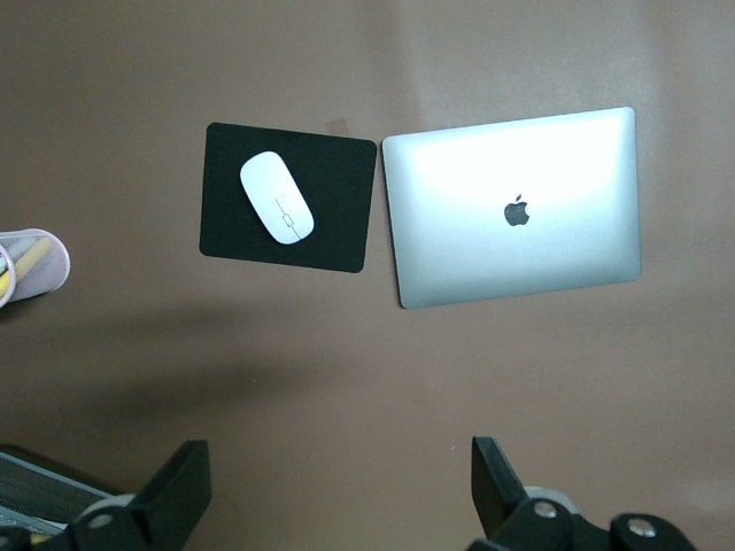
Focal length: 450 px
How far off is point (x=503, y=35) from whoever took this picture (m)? 0.518m
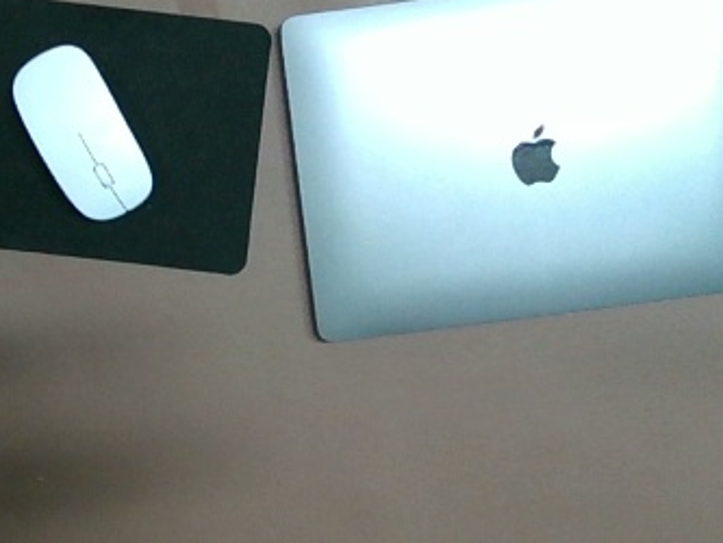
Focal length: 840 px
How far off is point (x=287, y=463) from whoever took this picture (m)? 0.573m
